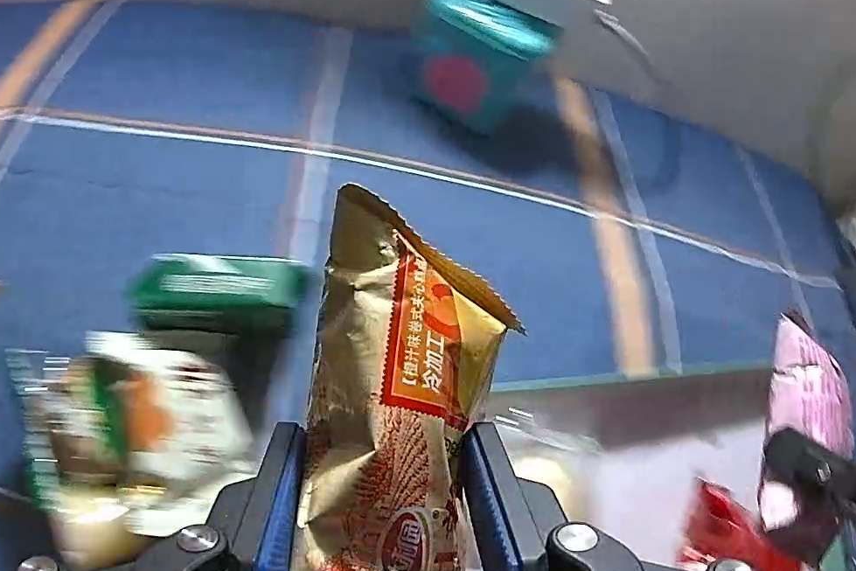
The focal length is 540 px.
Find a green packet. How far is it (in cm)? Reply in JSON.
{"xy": [185, 289], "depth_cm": 21.4}
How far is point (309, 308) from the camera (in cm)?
26.8
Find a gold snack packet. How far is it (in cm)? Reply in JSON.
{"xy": [408, 337], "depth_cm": 10.7}
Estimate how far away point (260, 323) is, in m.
0.234
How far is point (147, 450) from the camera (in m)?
0.178
